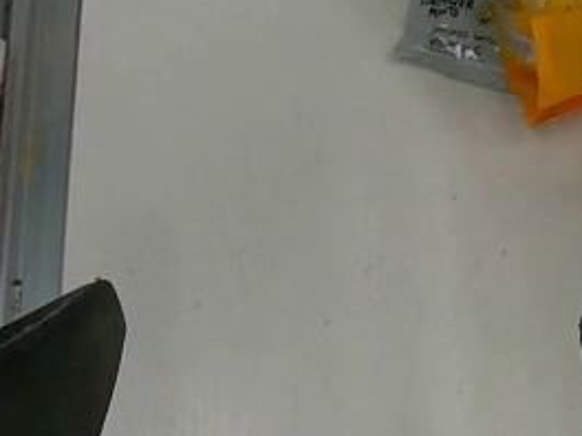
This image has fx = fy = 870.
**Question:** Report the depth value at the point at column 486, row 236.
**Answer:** Roughly 42.4 cm.

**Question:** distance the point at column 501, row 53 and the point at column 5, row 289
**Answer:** Straight line: 27.5 cm.

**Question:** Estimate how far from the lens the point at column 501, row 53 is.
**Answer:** Estimated at 40.6 cm.

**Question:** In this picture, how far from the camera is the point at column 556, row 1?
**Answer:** The depth is 35.0 cm.

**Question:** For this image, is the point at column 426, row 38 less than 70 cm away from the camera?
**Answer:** Yep.

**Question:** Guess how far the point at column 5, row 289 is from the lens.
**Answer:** About 45.6 cm.

